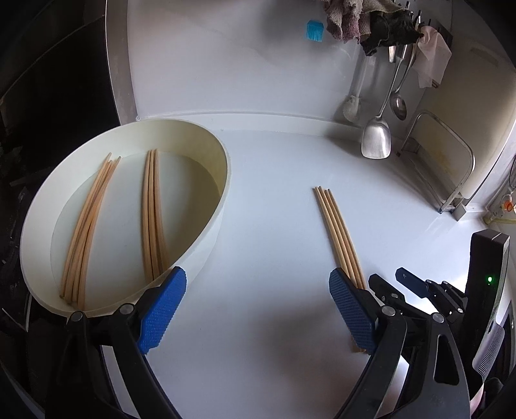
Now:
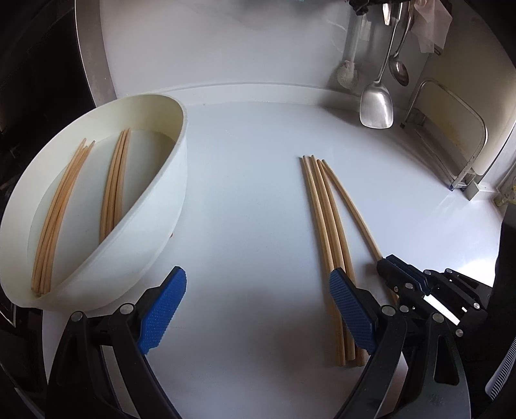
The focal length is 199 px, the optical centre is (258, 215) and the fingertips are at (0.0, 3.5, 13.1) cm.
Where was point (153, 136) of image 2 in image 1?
[181, 160]
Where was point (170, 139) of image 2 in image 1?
[199, 164]
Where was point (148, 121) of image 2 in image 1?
[176, 144]
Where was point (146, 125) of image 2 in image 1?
[174, 148]
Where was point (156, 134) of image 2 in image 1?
[184, 158]
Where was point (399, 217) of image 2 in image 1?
[392, 238]
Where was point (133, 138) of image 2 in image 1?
[161, 159]
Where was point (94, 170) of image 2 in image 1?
[124, 185]
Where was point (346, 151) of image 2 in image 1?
[349, 181]
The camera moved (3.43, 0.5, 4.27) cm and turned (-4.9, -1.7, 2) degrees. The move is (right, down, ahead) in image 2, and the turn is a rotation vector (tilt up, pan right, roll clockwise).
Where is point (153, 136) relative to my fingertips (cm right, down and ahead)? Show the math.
Match in image 1: (181, 160)
Lens distortion: too large to triangulate
Estimated depth ≈ 23.0 cm
Right of the camera ≈ -14.4 cm
Down from the camera ≈ -10.8 cm
Offset = (right, down, depth) − fingertips = (-14.4, -10.8, 23.0) − (0.0, 3.5, 13.1) = (-14.4, -14.3, 9.9) cm
Would the fingertips close on that exact spot? no
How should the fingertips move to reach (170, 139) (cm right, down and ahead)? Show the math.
Match in image 1: (199, 164)
Lens distortion: too large to triangulate
Estimated depth ≈ 22.6 cm
Right of the camera ≈ -11.4 cm
Down from the camera ≈ -9.9 cm
Offset = (right, down, depth) − fingertips = (-11.4, -9.9, 22.6) − (0.0, 3.5, 13.1) = (-11.4, -13.4, 9.5) cm
Would the fingertips close on that exact spot? no
